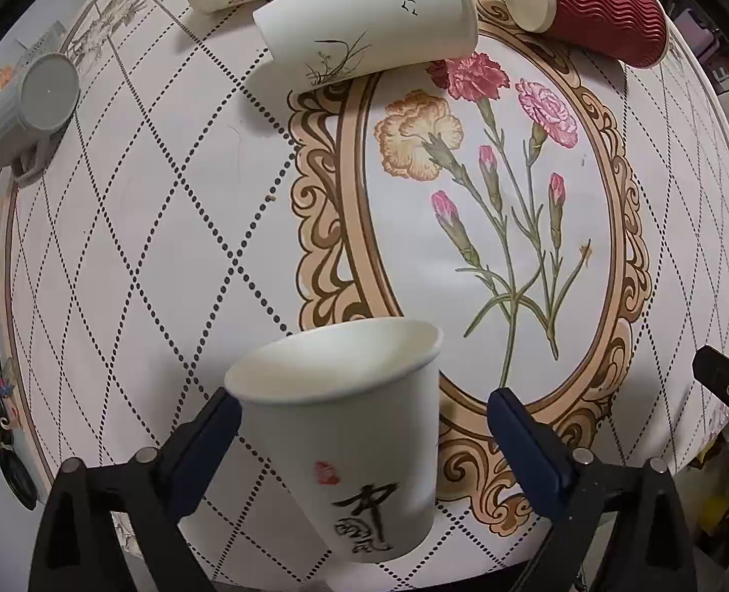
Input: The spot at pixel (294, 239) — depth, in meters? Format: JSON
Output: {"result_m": 0.140}
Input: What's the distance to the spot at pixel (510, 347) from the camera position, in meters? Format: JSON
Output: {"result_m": 0.140}
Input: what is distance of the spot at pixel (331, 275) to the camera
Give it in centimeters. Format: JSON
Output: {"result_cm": 14.0}
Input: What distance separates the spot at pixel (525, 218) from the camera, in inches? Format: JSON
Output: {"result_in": 5.5}
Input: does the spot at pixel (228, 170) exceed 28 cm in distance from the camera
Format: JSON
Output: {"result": false}
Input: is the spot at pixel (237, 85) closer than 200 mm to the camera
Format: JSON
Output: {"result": true}
